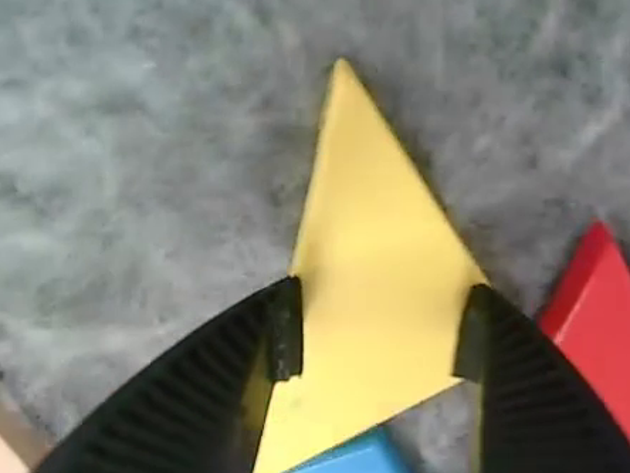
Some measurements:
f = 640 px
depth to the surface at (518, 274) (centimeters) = 12.3
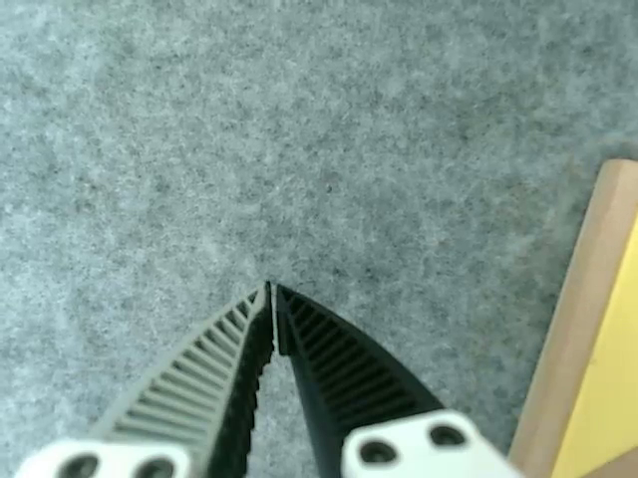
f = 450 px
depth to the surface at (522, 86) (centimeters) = 14.6
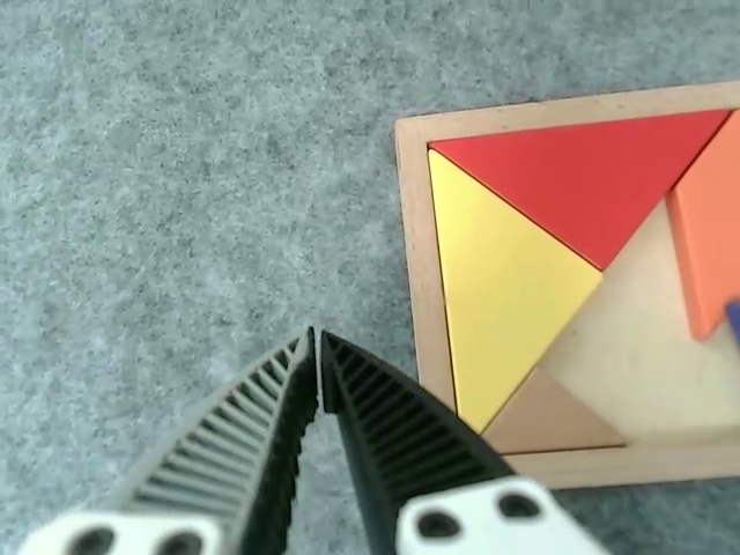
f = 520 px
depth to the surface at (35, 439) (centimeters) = 17.7
